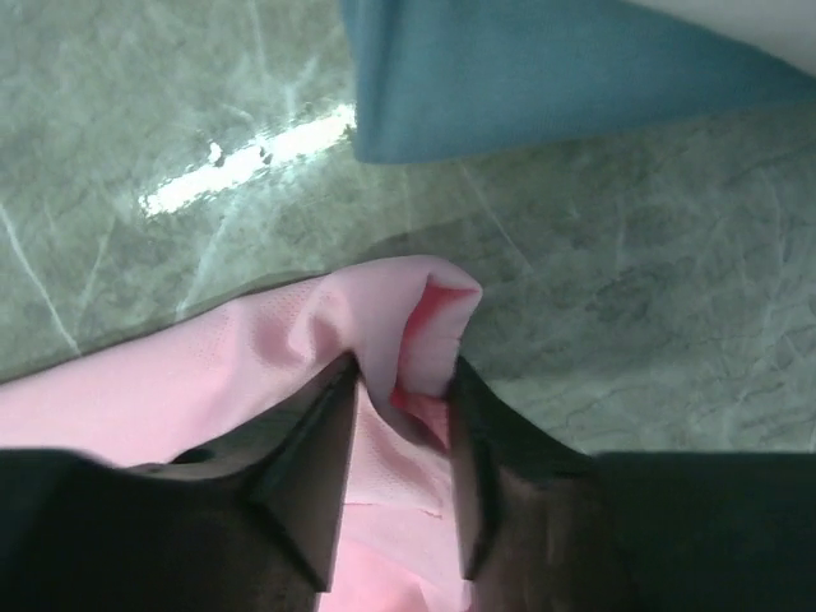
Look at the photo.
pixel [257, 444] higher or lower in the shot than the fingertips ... Lower.
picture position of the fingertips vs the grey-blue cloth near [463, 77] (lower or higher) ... Lower.
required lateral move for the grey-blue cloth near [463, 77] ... Right.
